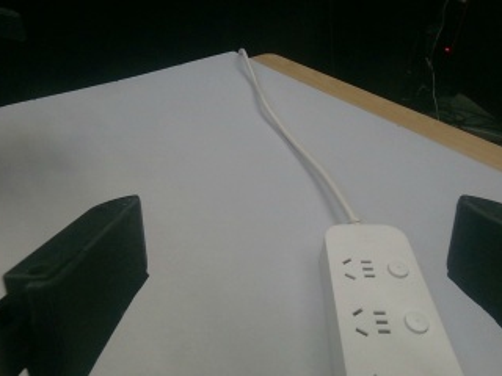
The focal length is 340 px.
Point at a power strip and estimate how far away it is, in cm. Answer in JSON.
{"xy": [388, 336], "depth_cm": 20.7}
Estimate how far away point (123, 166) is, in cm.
39.1
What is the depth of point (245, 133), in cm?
45.3
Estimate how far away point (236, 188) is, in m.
0.365
